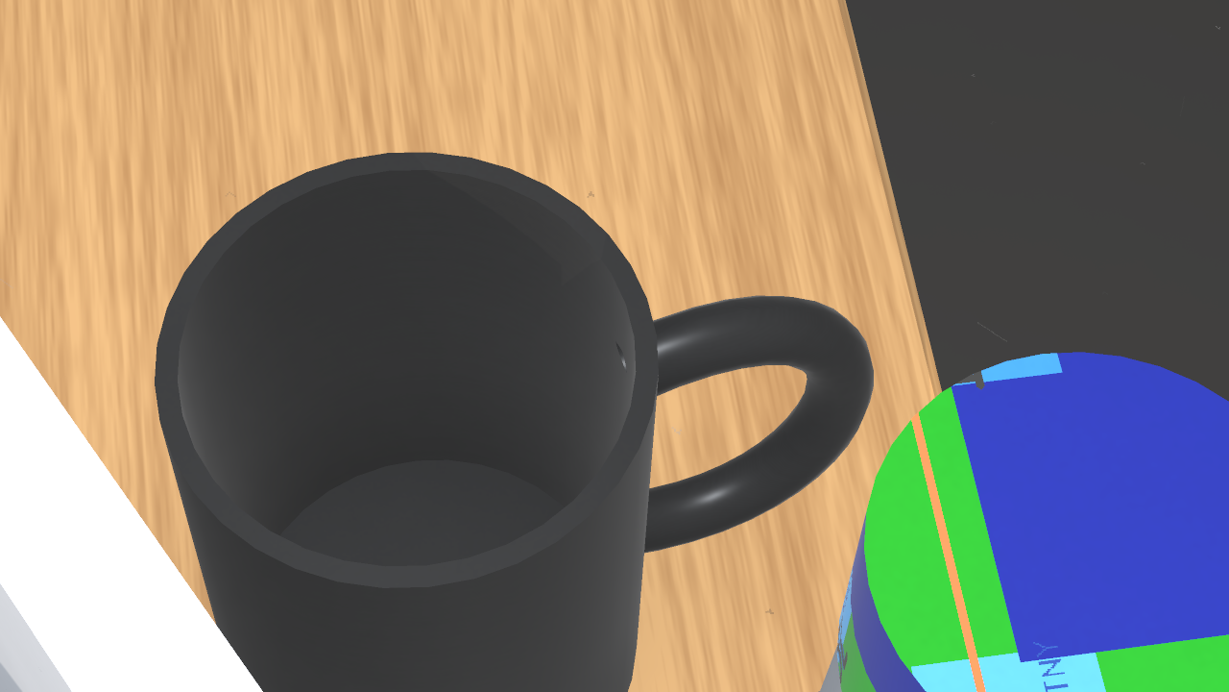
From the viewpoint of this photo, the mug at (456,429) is 40.7 cm away.
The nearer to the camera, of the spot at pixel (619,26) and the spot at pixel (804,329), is the spot at pixel (804,329).
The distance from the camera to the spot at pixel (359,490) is 41.4 cm.
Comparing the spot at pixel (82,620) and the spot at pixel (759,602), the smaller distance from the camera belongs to the spot at pixel (82,620).
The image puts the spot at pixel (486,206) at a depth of 34.8 cm.
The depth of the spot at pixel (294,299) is 36.0 cm.
